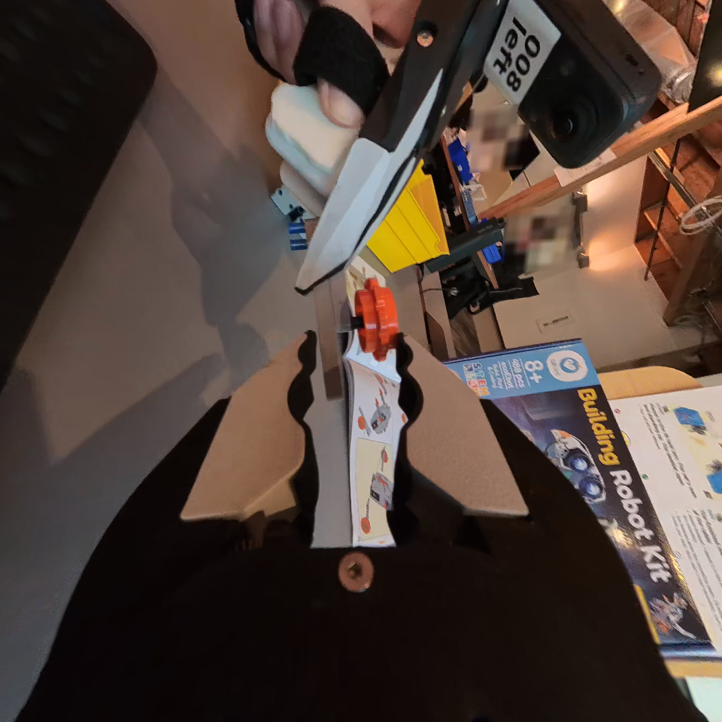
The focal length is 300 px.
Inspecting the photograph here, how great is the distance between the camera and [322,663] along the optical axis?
4.1 centimetres

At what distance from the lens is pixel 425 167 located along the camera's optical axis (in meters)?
3.140

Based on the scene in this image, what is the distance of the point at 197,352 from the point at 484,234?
2.244 feet

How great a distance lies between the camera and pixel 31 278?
0.418ft

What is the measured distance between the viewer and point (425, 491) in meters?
0.069

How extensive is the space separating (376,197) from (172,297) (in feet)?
0.478

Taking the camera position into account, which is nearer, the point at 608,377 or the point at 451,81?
the point at 451,81

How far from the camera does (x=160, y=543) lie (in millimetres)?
58

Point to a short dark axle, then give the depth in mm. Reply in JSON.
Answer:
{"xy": [358, 323], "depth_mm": 135}

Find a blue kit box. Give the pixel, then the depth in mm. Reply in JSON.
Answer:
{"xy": [586, 469], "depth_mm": 346}

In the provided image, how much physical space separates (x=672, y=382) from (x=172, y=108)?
2.159 feet

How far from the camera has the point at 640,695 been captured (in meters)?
0.041

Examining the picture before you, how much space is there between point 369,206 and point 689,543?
0.530 m

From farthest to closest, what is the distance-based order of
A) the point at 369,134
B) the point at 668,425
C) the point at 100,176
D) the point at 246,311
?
the point at 668,425 > the point at 246,311 > the point at 100,176 > the point at 369,134

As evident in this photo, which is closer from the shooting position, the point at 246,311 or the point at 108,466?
the point at 108,466

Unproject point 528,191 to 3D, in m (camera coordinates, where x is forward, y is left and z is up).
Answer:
(3.178, -1.761, 1.777)

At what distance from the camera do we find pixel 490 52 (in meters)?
0.158

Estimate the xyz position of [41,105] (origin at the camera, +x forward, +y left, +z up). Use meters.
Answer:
(0.148, 0.156, 0.124)

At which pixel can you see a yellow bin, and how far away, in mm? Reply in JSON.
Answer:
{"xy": [410, 230], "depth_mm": 447}

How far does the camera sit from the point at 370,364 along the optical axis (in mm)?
364
